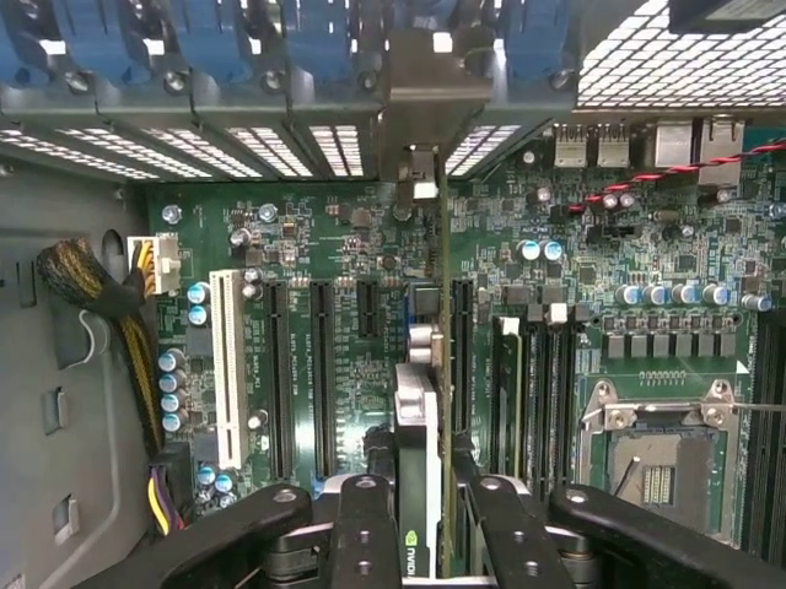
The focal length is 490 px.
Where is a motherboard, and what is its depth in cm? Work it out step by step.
Position in the image: (604, 315)
Opposite edges: (159, 314), (756, 349)
Span in the image = sqrt((756 - 159)**2 + (349 - 314)**2) = 598 px
Physical span ~ 27.6 cm
Depth = focal length * physical span / span in the image = 490 * 27.6 / 598 = 22.6 cm
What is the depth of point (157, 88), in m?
0.101
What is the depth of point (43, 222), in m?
0.154
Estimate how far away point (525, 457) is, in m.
0.225
